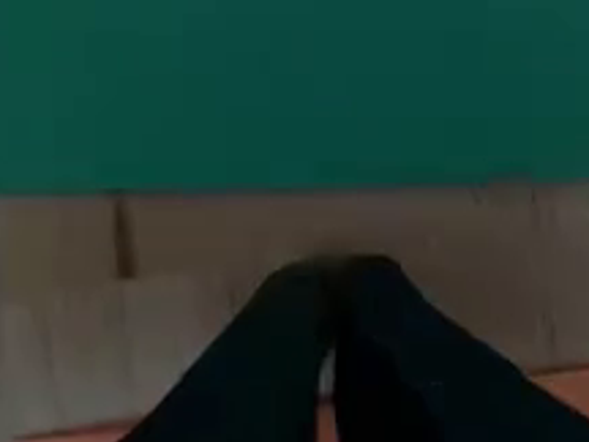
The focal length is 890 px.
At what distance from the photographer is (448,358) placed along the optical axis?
0.076 m

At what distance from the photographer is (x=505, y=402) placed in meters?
0.069

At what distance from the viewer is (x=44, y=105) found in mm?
104

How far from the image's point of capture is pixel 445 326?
8.3cm

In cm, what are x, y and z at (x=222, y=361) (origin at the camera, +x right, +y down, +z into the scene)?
(-0.6, 1.1, 7.4)

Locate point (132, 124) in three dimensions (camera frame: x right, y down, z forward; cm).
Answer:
(-2.0, -1.2, 10.5)

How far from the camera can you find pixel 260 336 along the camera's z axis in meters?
0.079

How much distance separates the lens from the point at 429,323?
84mm

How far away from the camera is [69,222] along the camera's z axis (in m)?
0.108

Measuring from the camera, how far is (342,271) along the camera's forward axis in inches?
3.89

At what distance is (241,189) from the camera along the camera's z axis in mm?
107
